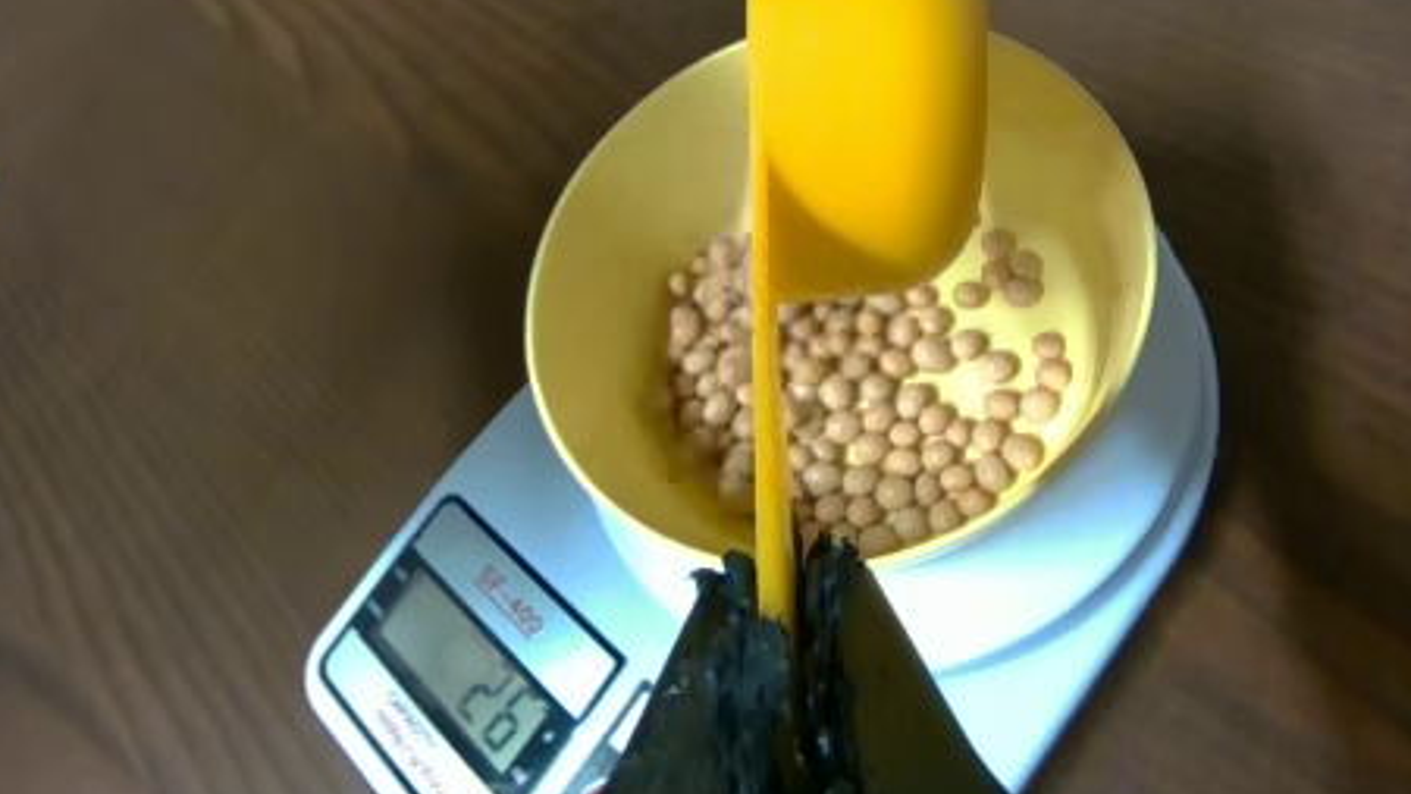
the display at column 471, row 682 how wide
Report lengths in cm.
I'd put it at 1.9 centimetres.
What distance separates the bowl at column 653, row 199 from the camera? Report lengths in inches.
9.1 inches.
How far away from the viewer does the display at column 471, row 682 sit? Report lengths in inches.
I'd estimate 9.4 inches.
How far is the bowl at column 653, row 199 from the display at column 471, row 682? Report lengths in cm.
Somewhere around 12.1 centimetres.
